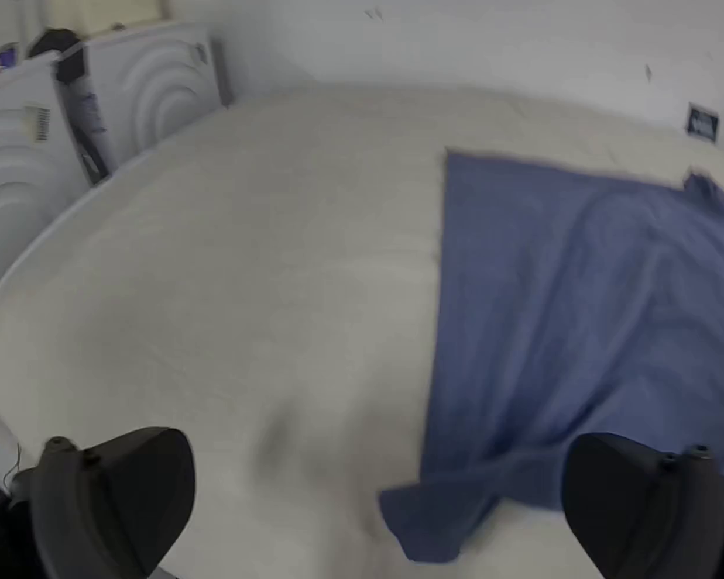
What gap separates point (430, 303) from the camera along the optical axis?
0.26 meters

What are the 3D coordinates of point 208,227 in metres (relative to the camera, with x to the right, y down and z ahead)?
(-0.184, -0.072, 0.368)

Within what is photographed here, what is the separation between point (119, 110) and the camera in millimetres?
653

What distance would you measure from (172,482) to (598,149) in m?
0.72

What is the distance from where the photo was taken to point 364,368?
224 millimetres

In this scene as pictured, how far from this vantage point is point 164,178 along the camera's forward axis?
0.49m

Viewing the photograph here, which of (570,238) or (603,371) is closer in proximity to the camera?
(603,371)

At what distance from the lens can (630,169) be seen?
1.413ft

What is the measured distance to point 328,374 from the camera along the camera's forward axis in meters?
0.22

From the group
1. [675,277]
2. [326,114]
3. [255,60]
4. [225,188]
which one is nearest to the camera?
[675,277]

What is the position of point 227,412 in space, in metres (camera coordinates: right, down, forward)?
(-0.091, 0.084, 0.206)

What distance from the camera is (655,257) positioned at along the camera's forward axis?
0.26 meters

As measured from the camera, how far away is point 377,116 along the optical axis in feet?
2.05

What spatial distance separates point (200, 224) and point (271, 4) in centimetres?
108.2

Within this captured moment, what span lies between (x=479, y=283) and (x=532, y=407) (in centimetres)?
11.6

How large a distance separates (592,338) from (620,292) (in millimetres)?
67

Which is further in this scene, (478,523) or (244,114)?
(244,114)

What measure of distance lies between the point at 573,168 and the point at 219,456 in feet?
1.84

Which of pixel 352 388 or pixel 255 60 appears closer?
pixel 352 388

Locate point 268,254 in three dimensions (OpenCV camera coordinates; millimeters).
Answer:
(-93, -34, 320)

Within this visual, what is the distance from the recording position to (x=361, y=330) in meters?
0.25

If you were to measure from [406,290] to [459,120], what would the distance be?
0.49 metres

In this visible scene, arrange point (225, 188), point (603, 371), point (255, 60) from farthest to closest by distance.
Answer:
point (255, 60)
point (225, 188)
point (603, 371)
